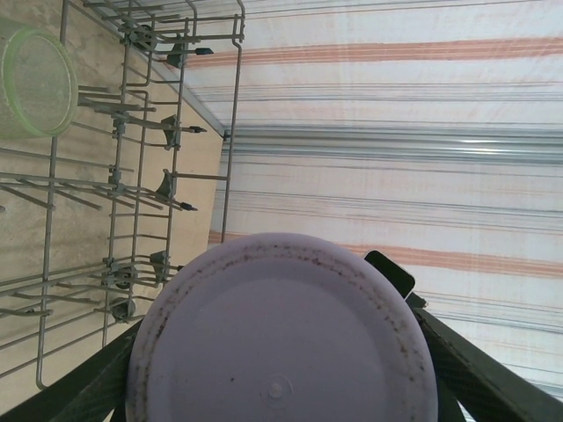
- Checking: how far is point (390, 309) from point (454, 287)?
Options: 734 millimetres | 524 millimetres
- 734 millimetres
- Checking: how far is point (548, 100) from point (433, 29)?
Options: 496 millimetres | 285 millimetres
- 285 millimetres
- Checking: how far is point (268, 403) from point (201, 158)?
Options: 672 millimetres | 219 millimetres | 383 millimetres
- 672 millimetres
- What is the depth value of point (548, 100)?
Options: 948 millimetres | 569 millimetres
- 569 millimetres
- Point (201, 158) or point (24, 51), which one's closer?
Options: point (24, 51) | point (201, 158)
- point (24, 51)
